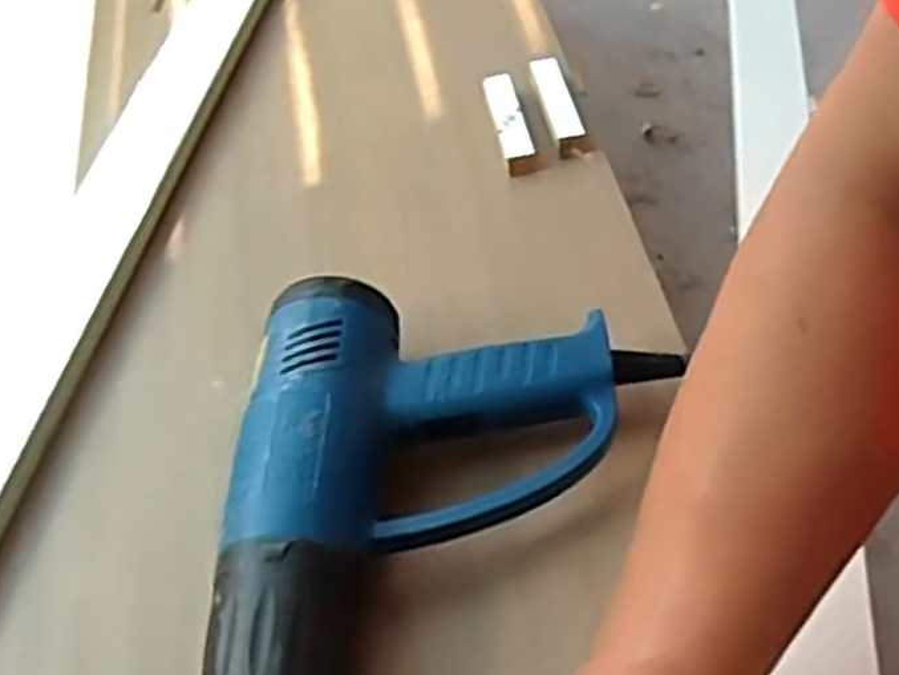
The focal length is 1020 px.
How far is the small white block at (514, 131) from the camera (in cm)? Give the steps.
Edge pixels: (493, 74), (527, 174)
True span: about 7.4 cm
Span in pixels = sqrt((527 - 493)^2 + (174 - 74)^2) = 106 px
Distance from the camera = focal length * true span / span in pixels = 1020 * 7.4 / 106 = 71.2 cm
